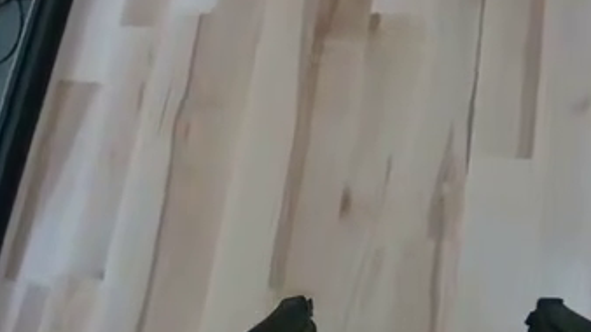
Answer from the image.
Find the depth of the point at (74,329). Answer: 0.440 metres
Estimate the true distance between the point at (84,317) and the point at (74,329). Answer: 0.012 metres
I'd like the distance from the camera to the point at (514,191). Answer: 0.375 metres
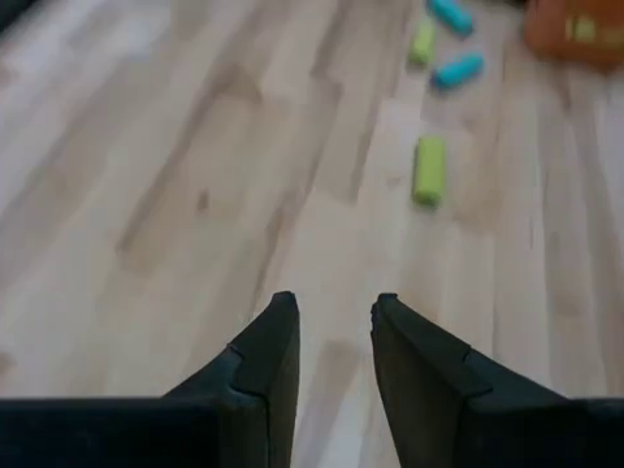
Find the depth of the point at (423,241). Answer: 0.375 metres
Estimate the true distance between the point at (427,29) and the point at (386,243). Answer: 0.322 metres
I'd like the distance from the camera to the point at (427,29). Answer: 0.532 metres
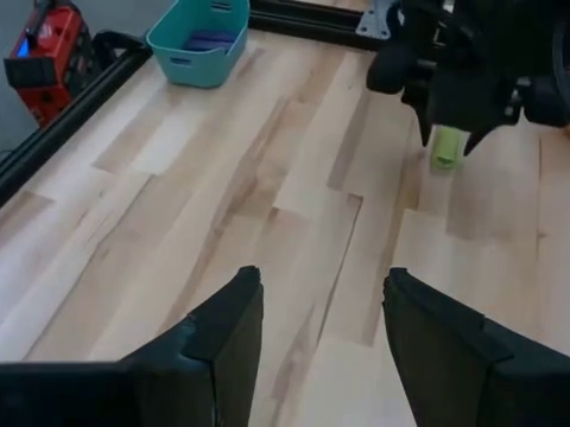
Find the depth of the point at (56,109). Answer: 1.492 metres
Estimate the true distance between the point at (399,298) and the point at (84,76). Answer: 1.885 metres
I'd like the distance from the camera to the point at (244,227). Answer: 0.392 metres
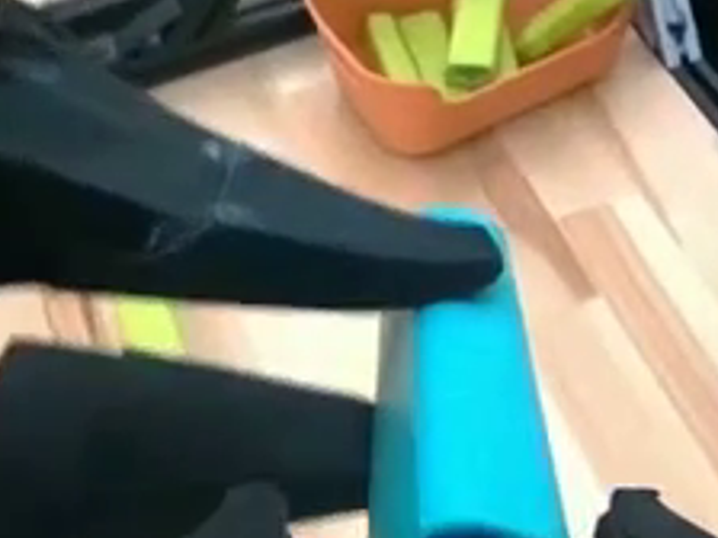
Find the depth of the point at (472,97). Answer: 0.501 metres
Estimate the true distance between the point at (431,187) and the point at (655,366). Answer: 0.142 metres
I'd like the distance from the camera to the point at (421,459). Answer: 0.098 metres
